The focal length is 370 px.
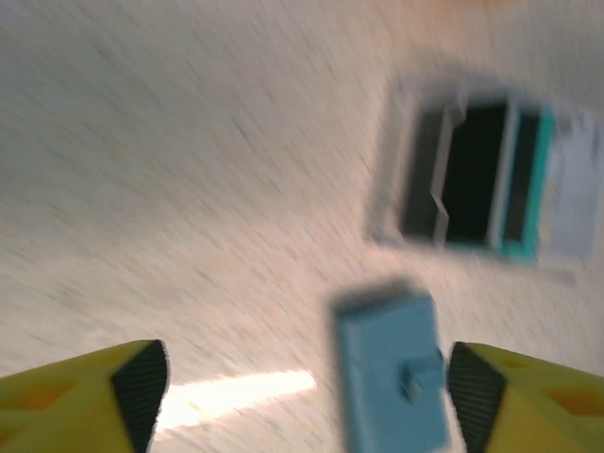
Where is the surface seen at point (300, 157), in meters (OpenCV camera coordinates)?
(-0.001, -0.040, 0.212)

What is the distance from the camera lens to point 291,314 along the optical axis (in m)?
0.21

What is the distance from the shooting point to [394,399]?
0.22 meters

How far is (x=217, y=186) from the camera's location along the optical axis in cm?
19.2

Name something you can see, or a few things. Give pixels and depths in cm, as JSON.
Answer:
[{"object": "card holder", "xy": [387, 377], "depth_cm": 22.3}]

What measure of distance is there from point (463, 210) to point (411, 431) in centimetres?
14.1

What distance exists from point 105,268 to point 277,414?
123 millimetres

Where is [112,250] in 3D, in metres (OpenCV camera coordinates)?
(-0.089, 0.012, 0.171)

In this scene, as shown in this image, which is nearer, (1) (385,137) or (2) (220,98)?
(2) (220,98)

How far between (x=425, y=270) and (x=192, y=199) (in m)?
0.16

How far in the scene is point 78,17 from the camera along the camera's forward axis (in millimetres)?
164

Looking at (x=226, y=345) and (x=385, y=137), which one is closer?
(x=226, y=345)

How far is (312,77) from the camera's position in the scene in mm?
215

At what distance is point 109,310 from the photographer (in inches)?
6.73

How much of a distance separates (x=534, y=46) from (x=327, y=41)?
0.657ft

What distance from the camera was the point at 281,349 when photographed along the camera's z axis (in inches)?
8.21

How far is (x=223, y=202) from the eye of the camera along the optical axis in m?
0.19

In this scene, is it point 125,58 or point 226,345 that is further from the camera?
point 226,345
